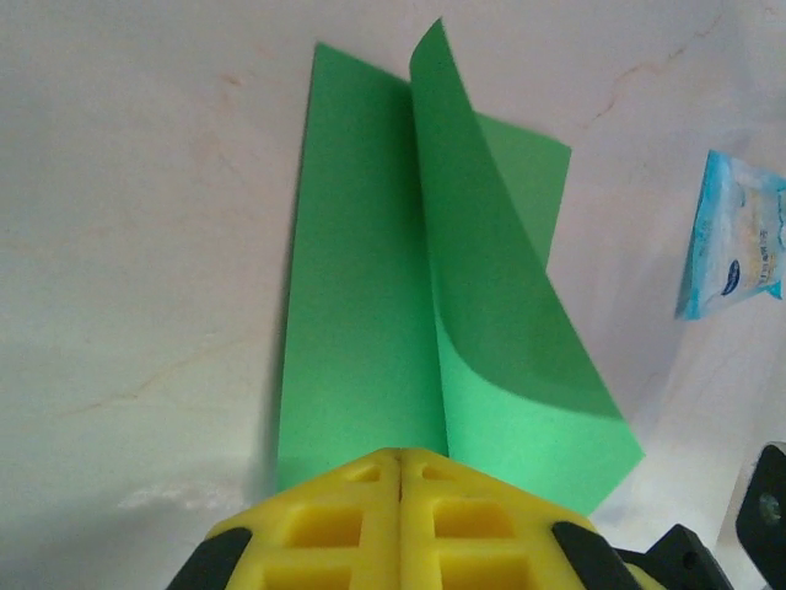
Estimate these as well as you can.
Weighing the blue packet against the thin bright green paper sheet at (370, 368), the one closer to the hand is the thin bright green paper sheet.
